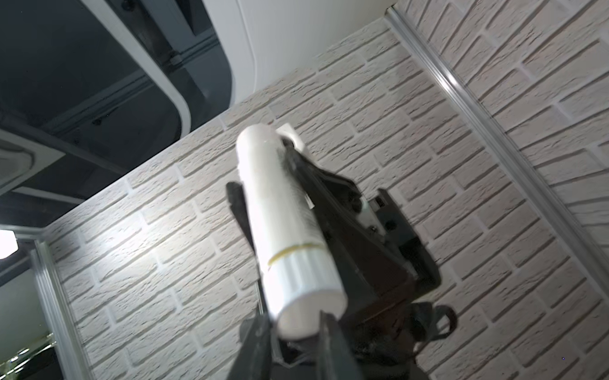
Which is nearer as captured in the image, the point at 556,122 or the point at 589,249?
the point at 556,122

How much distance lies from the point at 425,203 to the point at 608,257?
379mm

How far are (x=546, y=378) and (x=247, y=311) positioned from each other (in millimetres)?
639

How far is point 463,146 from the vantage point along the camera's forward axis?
77.1 centimetres

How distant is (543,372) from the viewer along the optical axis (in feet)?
2.236

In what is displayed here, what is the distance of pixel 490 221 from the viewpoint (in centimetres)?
73.6

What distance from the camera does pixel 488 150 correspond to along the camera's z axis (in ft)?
2.516

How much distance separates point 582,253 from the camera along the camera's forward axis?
2.299ft

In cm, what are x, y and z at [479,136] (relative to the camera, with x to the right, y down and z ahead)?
(44.0, -12.9, 77.2)

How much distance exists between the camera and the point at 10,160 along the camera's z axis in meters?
1.647

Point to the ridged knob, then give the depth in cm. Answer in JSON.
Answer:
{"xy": [302, 274], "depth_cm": 9.3}

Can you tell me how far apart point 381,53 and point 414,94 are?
145 millimetres

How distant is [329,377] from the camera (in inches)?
3.06

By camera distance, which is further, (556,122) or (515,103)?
(515,103)

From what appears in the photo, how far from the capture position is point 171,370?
687 mm

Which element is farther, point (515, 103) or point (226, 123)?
point (226, 123)

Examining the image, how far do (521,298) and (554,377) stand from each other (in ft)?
0.475

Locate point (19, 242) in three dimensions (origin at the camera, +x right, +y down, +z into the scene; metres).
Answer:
(-0.646, 0.108, 0.684)
